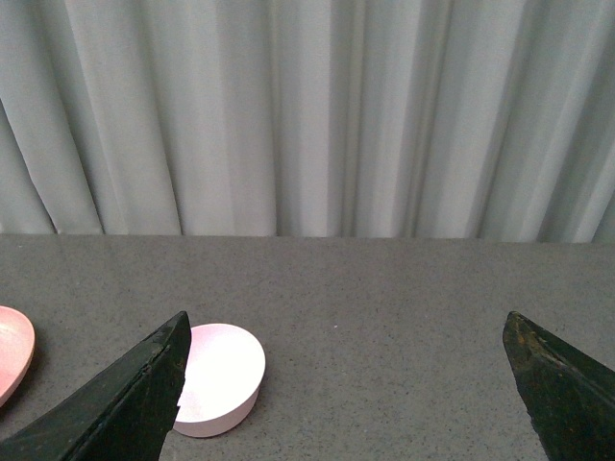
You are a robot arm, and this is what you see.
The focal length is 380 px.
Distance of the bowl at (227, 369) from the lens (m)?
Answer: 0.441 m from the camera.
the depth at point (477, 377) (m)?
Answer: About 0.434 m from the camera.
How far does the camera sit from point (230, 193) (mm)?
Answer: It's 668 mm away.
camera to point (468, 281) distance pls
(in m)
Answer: 0.589 m from the camera.
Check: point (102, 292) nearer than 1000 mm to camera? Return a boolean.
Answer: true
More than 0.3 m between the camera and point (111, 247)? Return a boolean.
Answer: true
